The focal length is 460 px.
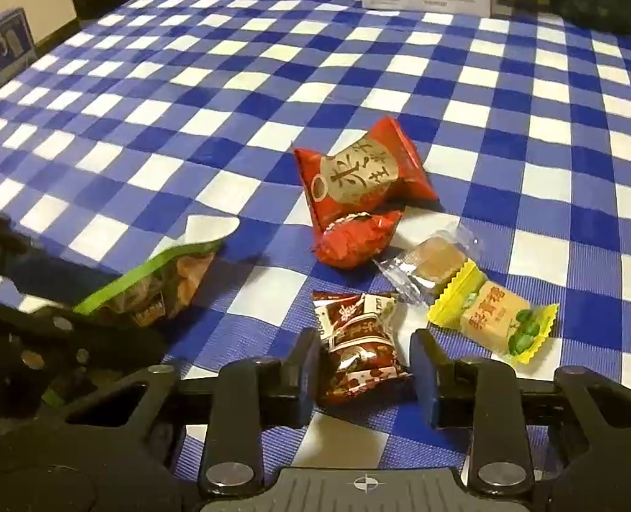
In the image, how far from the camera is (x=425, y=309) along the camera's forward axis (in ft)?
0.598

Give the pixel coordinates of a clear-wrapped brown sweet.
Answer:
[428,259]

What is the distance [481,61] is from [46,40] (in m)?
1.373

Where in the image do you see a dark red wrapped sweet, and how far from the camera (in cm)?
(361, 338), 14.3 cm

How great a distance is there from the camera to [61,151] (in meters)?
0.295

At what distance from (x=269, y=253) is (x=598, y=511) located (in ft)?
0.594

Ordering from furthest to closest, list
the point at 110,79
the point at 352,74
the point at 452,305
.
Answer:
the point at 110,79 > the point at 352,74 > the point at 452,305

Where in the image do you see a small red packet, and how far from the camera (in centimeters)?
[354,237], 19.0 centimeters

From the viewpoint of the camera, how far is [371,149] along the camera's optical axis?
20.9cm

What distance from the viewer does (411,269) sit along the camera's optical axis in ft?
0.606

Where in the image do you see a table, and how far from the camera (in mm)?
(553,121), 259 mm

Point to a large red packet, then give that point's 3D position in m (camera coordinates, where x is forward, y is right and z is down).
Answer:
[361, 170], at (0.205, 0.020, -0.038)

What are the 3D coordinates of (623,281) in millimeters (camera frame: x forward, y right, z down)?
(176, 137, 13)

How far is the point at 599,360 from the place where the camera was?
154 millimetres

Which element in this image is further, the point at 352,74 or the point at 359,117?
the point at 352,74

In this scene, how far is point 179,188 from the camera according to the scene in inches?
9.97

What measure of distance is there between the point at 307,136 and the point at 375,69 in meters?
0.095

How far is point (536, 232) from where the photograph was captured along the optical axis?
20.2 centimetres

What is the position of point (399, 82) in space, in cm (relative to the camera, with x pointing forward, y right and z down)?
(30.6, 5.7, -12.2)

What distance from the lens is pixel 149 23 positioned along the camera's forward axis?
45.0cm

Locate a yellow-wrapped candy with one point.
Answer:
(497, 319)

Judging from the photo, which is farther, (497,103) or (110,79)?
(110,79)

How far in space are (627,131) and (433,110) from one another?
5.23 inches
